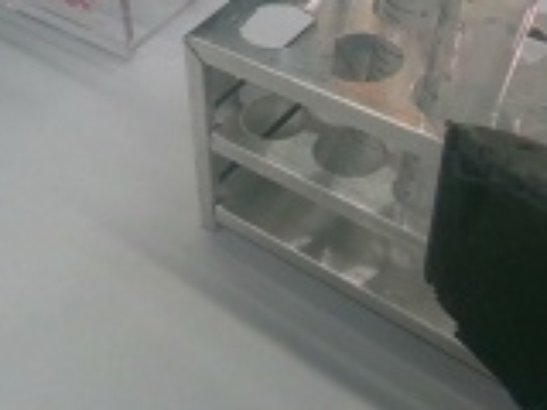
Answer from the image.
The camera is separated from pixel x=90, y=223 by 9.4 inches.
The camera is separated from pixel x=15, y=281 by 8.8 inches.
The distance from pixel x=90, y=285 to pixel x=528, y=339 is 6.2 inches.
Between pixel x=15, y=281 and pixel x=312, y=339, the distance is 3.6 inches.
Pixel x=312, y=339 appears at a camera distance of 8.4 inches.
